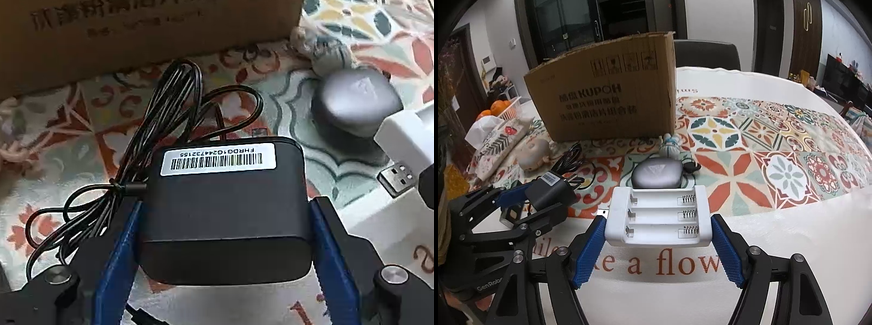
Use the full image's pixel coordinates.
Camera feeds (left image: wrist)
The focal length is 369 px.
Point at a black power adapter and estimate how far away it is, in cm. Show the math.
Location: (227, 214)
Endpoints: (141, 216), (309, 208)
Size in pixels = √((309 - 141)² + (216 - 208)²) = 168 px
True size ≈ 4.8 cm
Depth = focal length · true size / size in pixels = 369 · 4.8 / 168 = 10.5 cm
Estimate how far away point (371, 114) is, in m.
0.182
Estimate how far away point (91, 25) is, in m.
0.195
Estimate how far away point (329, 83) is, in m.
0.196
